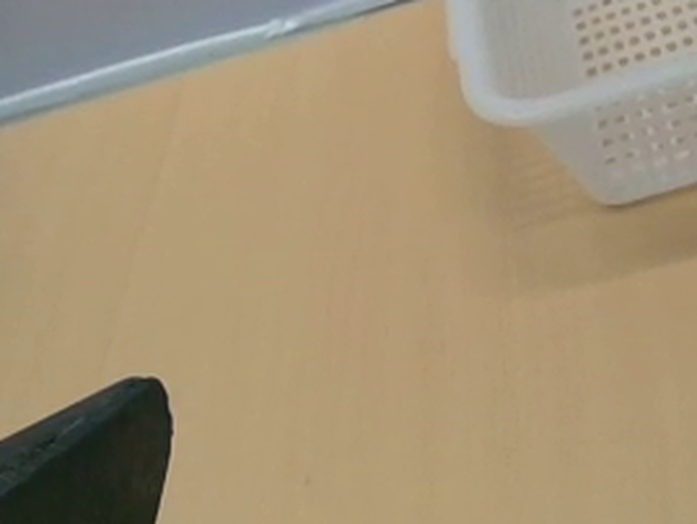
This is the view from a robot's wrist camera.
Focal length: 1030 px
Q: dist the spot at pixel 104,413 to the spot at pixel 89,284? [centimeters] No need to be exact.
A: Around 54 centimeters.
Q: Judging from the image, how far is the spot at pixel 511,439 from the spot at pixel 573,413? [centimeters] No need to be exact.
A: They're about 3 centimeters apart.
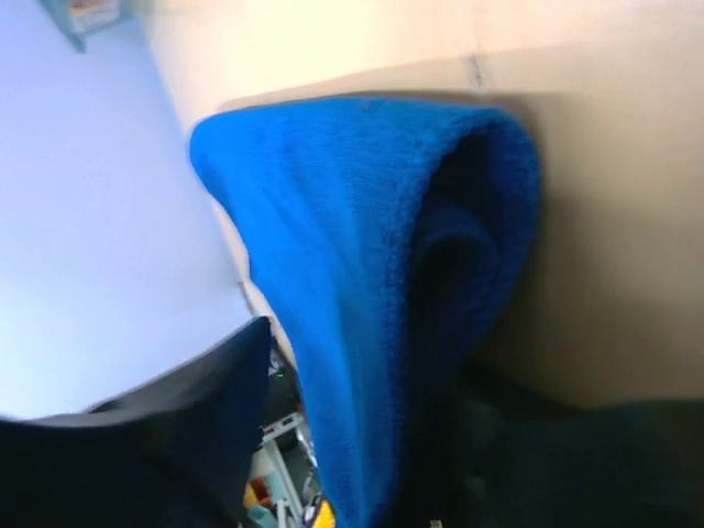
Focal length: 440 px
Q: dist the spot at pixel 108,464 to the spot at pixel 42,108? [centimeters] No need to be exact.
A: Around 73 centimeters.
Q: Judging from the image, how far is the spot at pixel 152,490 from the spot at pixel 455,470? [centimeters] No need to be exact.
A: They're about 5 centimeters apart.
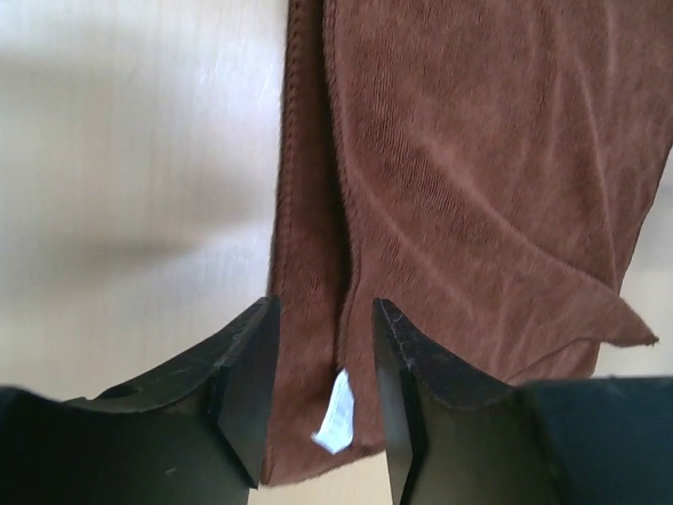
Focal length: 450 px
Q: dist the spot at pixel 347,166 to the spot at pixel 555,411? [centimeters] No need to be exact.
A: Around 16 centimeters.
Q: Judging from the image, how far is the spot at pixel 565,61 from the spot at pixel 392,281? [centimeters] No need to be exact.
A: They're about 15 centimeters apart.
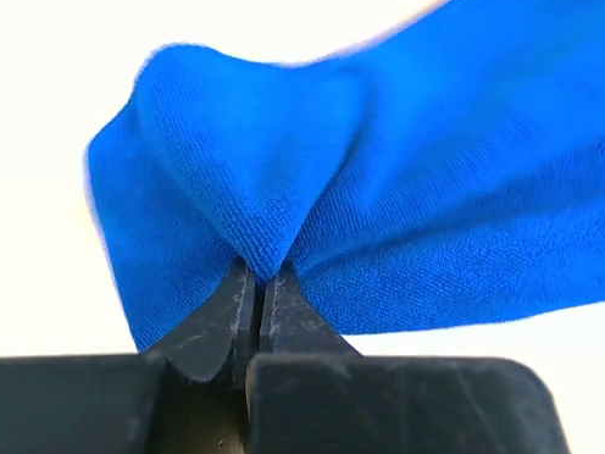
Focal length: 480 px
Q: dist the spot at pixel 479,328 to the spot at pixel 48,330? [centimeters] No need to be exact.
A: Around 22 centimeters.
Q: Judging from the image, how far is the spot at pixel 122,193 from the spot at pixel 100,5? [centimeters] No need to be exact.
A: They're about 9 centimeters apart.
